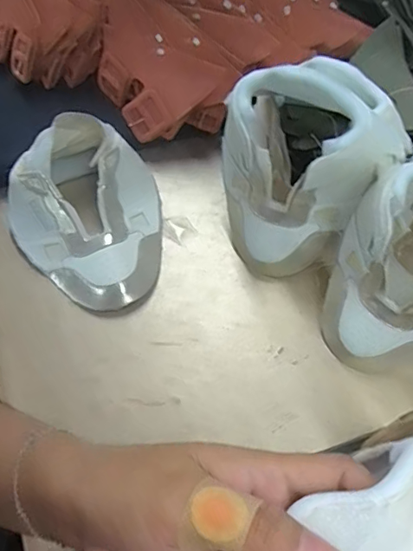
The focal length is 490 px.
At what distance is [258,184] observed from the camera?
47.9cm

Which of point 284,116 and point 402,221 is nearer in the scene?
point 402,221

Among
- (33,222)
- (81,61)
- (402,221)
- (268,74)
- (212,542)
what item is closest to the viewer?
(212,542)

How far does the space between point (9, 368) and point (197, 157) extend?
33.2 cm

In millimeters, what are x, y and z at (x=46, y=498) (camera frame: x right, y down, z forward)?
(-68, 94, 205)

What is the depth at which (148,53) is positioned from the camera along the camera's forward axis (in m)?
0.562

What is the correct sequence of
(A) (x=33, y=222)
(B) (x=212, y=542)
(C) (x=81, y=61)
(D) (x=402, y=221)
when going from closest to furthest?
1. (B) (x=212, y=542)
2. (D) (x=402, y=221)
3. (A) (x=33, y=222)
4. (C) (x=81, y=61)

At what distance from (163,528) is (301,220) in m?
0.361

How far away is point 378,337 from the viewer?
44.5cm

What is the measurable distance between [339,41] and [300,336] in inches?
14.26

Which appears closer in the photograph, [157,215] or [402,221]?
[402,221]

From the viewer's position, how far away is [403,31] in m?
0.561

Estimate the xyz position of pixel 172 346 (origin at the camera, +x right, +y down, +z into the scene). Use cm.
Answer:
(-3.4, 7.2, 48.9)

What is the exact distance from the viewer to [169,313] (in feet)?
1.658

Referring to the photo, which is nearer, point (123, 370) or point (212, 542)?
point (212, 542)

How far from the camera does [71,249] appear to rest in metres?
0.515

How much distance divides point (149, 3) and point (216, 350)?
1.275 feet

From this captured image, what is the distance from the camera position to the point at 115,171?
52.6cm

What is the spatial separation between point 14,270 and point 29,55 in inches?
10.41

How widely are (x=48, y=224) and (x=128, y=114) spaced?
0.548 ft

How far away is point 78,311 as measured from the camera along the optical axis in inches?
20.05

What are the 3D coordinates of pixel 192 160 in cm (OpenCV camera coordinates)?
(-1.7, -14.5, 61.6)

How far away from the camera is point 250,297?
0.515 meters
